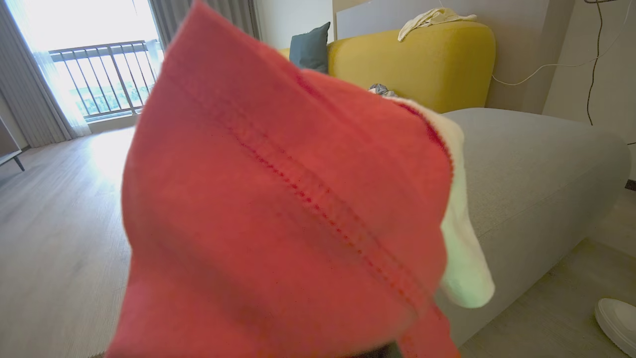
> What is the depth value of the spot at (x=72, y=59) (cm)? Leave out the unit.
256.6
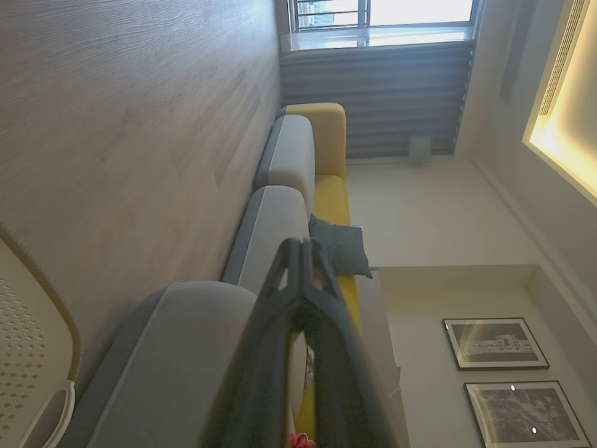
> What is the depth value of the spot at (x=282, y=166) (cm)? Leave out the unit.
200.2
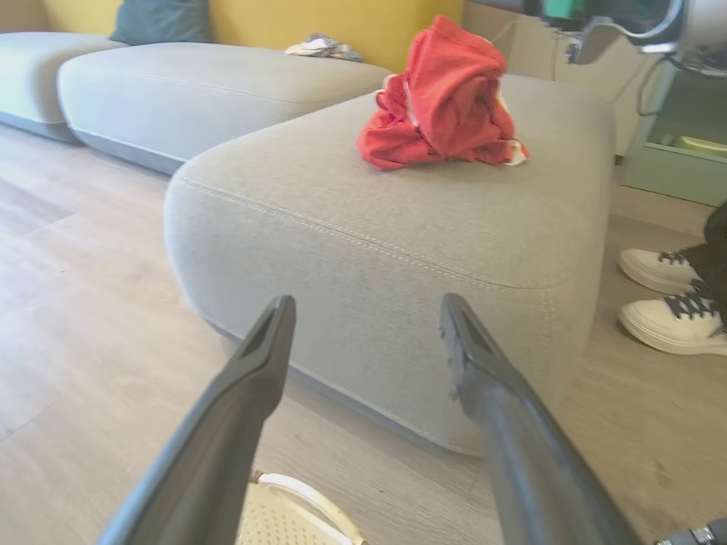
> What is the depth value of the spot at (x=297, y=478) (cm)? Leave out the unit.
51.3
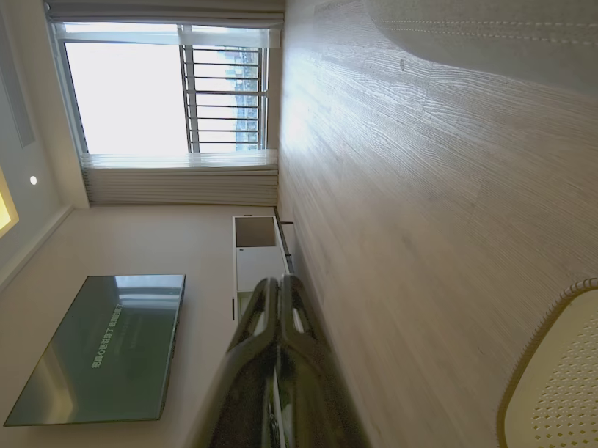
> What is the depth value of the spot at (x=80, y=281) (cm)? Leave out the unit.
251.3
